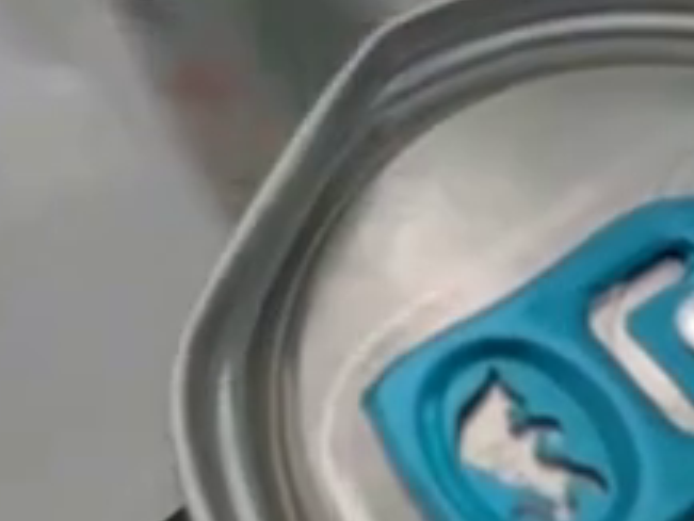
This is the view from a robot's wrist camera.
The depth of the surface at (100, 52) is 15.2 inches.
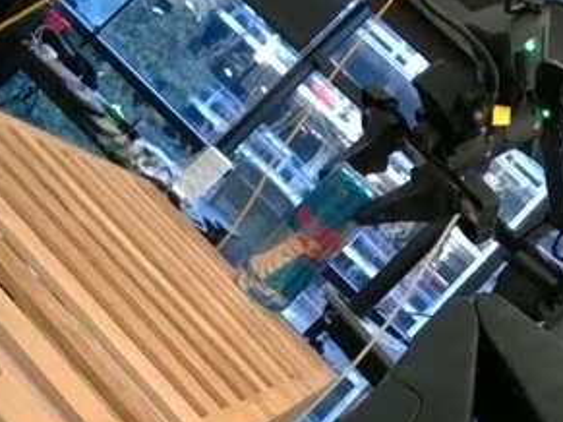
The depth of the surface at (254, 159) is 142.7 inches.
